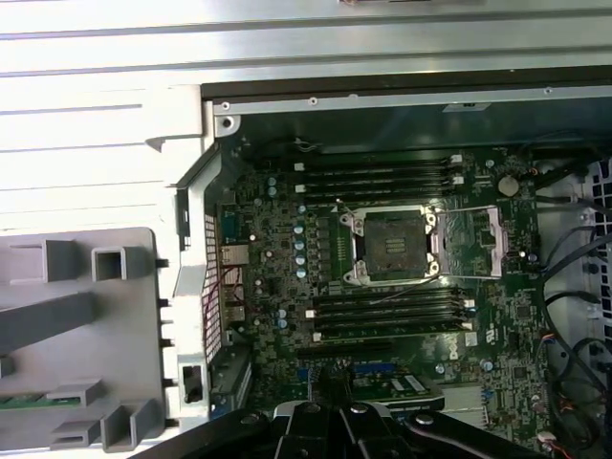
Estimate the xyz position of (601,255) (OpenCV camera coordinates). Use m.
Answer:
(0.285, 0.020, 0.361)

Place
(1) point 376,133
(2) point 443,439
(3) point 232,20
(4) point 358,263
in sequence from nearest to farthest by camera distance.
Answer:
(2) point 443,439
(1) point 376,133
(4) point 358,263
(3) point 232,20

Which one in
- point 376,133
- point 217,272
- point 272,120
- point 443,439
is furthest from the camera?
point 217,272

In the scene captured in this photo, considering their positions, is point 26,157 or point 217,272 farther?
point 26,157

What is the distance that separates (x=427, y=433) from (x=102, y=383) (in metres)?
0.372

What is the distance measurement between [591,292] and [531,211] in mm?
105

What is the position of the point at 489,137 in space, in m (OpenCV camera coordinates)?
(0.164, -0.087, 0.336)

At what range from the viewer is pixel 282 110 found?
21.5 centimetres

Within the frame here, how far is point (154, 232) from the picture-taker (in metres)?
0.379

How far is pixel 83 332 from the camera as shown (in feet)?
1.215

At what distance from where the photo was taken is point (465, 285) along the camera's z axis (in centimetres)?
36.5

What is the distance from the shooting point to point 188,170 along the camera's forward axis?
0.712 ft

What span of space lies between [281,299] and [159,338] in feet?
0.425

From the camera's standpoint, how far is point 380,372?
34.3 centimetres

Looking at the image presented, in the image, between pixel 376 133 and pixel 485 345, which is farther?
pixel 485 345

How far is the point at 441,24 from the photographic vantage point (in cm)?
38.9

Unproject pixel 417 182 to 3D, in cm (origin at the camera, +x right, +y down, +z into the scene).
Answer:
(10.8, -5.0, 36.4)

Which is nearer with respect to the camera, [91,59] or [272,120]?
[272,120]

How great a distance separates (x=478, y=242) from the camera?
0.367m

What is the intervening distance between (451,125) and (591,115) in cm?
9.7

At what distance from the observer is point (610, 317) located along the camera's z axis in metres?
0.367

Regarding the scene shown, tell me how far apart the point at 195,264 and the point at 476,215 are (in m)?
0.275

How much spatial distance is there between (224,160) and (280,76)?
189 mm
